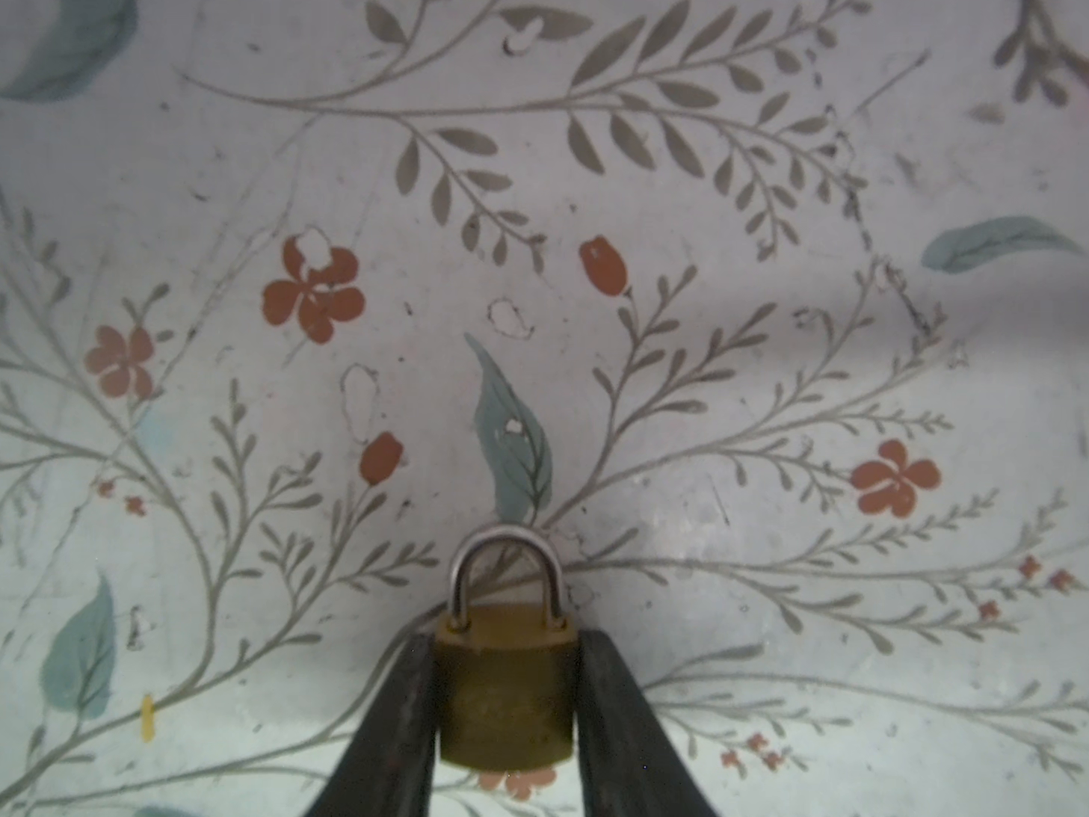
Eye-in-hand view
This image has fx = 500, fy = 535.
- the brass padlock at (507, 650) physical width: 24 millimetres
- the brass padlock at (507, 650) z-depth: 82 millimetres
